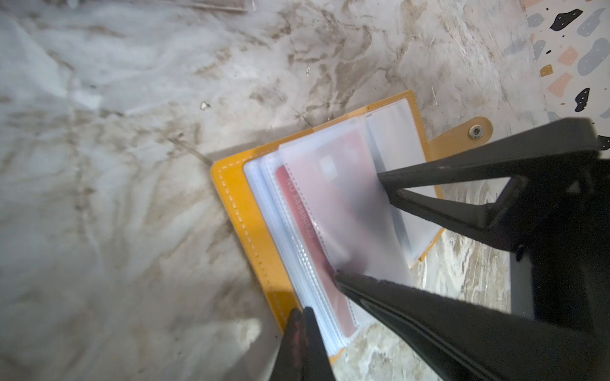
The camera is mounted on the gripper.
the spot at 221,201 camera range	9.1 cm.
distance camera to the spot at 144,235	7.6 cm.
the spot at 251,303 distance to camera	9.2 cm.
